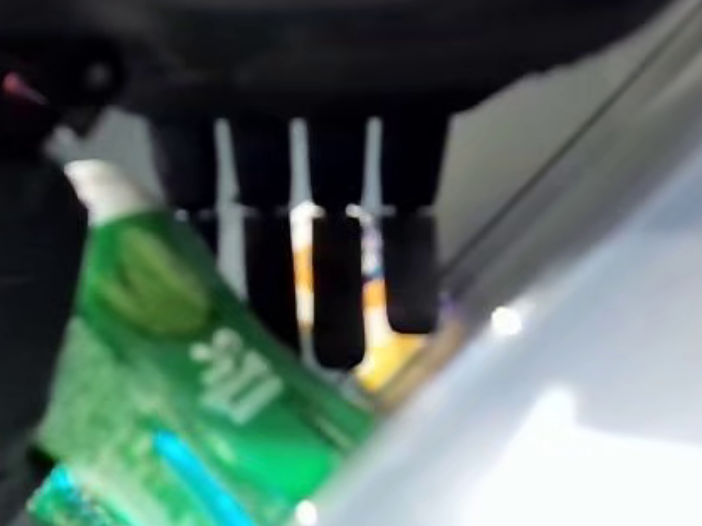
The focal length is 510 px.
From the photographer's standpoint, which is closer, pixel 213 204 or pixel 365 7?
pixel 365 7

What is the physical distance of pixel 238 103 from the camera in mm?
72

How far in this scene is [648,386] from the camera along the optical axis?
73 millimetres

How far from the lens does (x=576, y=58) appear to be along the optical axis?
0.207 ft

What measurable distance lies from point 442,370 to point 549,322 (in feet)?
0.364

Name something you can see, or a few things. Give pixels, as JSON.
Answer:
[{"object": "green can", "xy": [188, 398]}]

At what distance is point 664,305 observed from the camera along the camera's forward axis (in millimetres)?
77

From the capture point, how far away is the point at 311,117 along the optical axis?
83 mm

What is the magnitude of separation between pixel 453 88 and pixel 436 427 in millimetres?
53

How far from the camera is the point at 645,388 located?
0.073 m

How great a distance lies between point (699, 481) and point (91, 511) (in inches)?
3.66

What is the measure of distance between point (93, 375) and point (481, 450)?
65 millimetres

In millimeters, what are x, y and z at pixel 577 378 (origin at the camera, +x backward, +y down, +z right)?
(-78, 17, 33)

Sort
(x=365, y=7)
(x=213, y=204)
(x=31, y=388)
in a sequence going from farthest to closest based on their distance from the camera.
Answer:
(x=213, y=204)
(x=31, y=388)
(x=365, y=7)

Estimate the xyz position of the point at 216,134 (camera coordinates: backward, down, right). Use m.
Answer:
(-0.102, -0.027, -0.028)

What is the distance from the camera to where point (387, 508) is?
83 mm

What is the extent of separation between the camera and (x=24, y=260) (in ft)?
0.207

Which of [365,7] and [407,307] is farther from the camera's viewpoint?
[407,307]
